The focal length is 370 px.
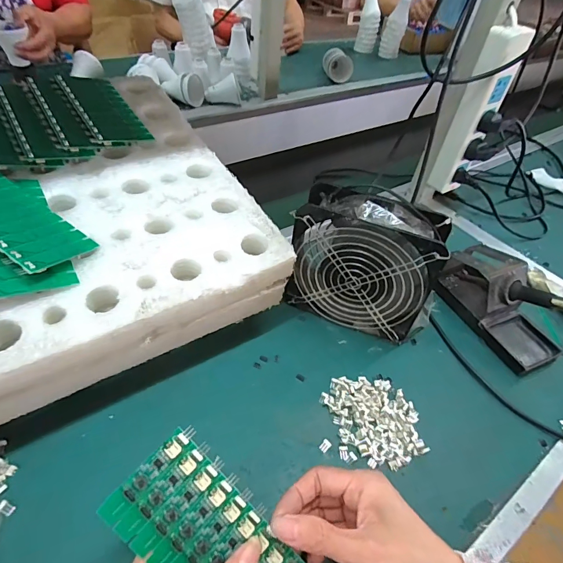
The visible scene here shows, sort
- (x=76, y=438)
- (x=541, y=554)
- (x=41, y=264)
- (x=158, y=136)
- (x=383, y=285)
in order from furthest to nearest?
(x=541, y=554) > (x=158, y=136) > (x=383, y=285) > (x=76, y=438) > (x=41, y=264)

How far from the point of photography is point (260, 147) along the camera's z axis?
74.5cm

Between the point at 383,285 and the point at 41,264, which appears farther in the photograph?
the point at 383,285

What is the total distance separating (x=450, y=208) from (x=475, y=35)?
25.3 centimetres

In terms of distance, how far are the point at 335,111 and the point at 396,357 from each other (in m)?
0.477

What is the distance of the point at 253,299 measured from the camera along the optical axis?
1.201ft

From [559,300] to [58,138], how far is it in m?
0.549

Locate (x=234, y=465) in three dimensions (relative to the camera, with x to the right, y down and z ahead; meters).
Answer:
(-0.042, 0.164, 0.334)

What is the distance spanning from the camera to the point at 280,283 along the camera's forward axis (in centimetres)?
37.6

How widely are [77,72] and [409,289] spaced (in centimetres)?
89.5

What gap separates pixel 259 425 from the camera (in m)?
0.362

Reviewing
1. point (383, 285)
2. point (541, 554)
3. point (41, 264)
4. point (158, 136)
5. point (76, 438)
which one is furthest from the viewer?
point (541, 554)

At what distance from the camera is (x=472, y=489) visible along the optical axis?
1.094ft

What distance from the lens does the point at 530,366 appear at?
16.64 inches

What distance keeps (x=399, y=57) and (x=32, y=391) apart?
4.910 ft

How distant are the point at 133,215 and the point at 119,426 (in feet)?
0.649

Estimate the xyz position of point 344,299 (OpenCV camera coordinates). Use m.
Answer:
(0.071, 0.020, 0.421)

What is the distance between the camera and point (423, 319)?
16.27 inches

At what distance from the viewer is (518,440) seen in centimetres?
36.9

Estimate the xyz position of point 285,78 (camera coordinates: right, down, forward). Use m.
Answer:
(0.013, -0.588, 1.085)

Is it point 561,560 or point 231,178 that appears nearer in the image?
point 231,178

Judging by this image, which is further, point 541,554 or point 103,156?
point 541,554

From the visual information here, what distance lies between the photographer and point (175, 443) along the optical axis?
236mm
